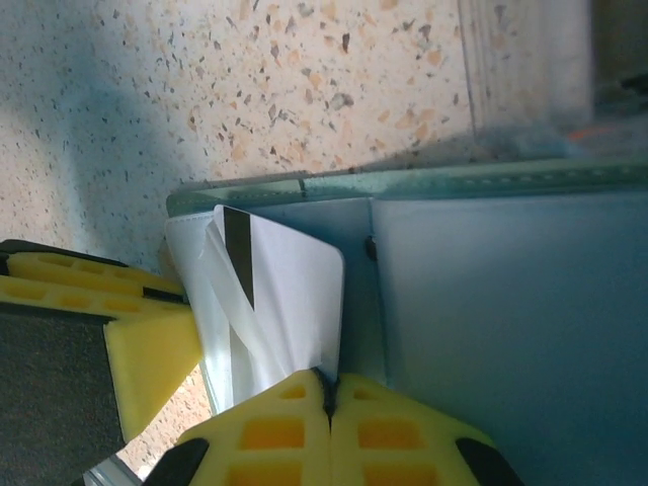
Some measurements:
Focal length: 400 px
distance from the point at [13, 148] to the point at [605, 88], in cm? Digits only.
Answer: 25.3
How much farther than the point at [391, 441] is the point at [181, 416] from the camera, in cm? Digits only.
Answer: 11.1
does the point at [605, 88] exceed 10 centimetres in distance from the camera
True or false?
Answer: False
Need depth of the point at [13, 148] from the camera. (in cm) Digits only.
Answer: 20.5
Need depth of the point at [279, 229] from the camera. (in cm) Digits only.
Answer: 9.6
